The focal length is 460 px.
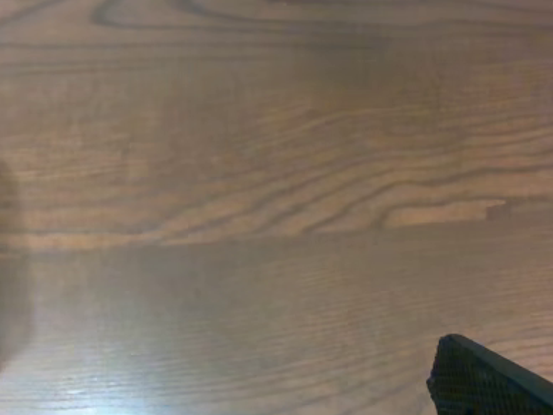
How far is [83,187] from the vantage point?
0.451 m

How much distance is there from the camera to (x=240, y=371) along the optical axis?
43.5 cm

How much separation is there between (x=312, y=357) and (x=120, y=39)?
0.386 m

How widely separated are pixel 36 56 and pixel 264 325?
37.6 cm

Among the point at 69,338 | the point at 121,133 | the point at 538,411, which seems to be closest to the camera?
the point at 538,411

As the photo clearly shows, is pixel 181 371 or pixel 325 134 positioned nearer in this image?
pixel 181 371

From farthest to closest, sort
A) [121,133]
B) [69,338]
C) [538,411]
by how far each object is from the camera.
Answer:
[121,133] > [69,338] > [538,411]

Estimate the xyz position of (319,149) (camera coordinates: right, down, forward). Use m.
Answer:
(0.042, -0.060, 0.484)

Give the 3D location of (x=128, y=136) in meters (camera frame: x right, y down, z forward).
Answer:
(-0.154, -0.075, 0.466)

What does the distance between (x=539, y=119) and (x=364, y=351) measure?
0.299m

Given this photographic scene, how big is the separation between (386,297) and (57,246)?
326mm

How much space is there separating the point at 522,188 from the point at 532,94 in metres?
0.103

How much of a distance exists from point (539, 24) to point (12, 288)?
61.6cm

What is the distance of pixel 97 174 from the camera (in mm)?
455

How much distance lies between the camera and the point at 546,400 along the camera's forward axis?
0.240 ft

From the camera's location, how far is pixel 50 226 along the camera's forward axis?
0.440 metres

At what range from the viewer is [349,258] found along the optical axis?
46.6cm

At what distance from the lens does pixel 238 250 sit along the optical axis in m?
0.456

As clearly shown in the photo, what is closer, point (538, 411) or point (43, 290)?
point (538, 411)

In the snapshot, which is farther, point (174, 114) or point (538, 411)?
point (174, 114)

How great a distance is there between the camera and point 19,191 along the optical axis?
44.3cm

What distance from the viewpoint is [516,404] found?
0.076 m

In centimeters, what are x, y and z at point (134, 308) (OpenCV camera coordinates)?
(-13.8, 9.8, 43.5)
